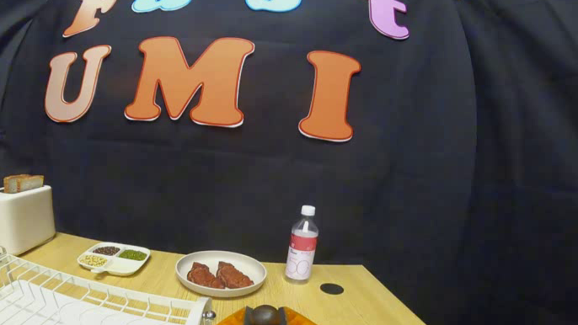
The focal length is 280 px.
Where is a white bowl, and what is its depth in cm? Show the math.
Pixel: (249, 267)
Opposite edges: (176, 270), (265, 277)
Size in the image = sqrt((265 - 176)^2 + (277 - 270)^2) = 89 px
Physical size: about 18.3 cm
Depth = focal length * physical size / size in the image = 280 * 18.3 / 89 = 57.6 cm
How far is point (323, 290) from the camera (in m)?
0.527
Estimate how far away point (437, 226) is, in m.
0.741
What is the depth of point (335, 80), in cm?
67.3
